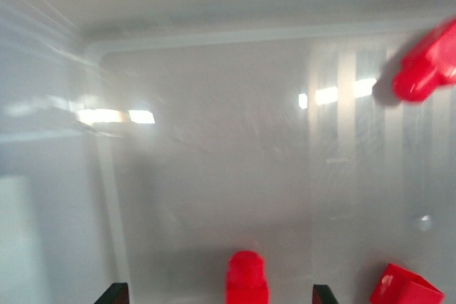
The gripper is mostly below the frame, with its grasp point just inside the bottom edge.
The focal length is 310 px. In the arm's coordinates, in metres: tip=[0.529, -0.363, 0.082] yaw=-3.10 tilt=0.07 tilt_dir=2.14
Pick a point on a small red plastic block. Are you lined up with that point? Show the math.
Small red plastic block: at (246, 293)
Where the gripper would land: (223, 247)
Offset right in the picture ≈ 0.016 m
Offset up in the picture ≈ -0.023 m
Picture right, in the arm's axes = (cos(yaw), sin(yaw)) = (cos(-3.10), sin(-3.10)) = (-0.999, -0.042)
Picture up, in the arm's axes = (-sin(yaw), cos(yaw)) = (0.042, -0.999)
Move = offset right · picture right + offset up · picture up = 0.016 · (-0.999, -0.042) + (-0.023) · (0.042, -0.999) = (-0.017, 0.022) m
Goal = tip + move = (0.529, -0.363) + (-0.017, 0.022) = (0.512, -0.341) m
Distance to move = √((-0.017)² + 0.022²) = 0.028 m
Lined up (within 0.02 m)? 0.028 ≥ 0.02, so no
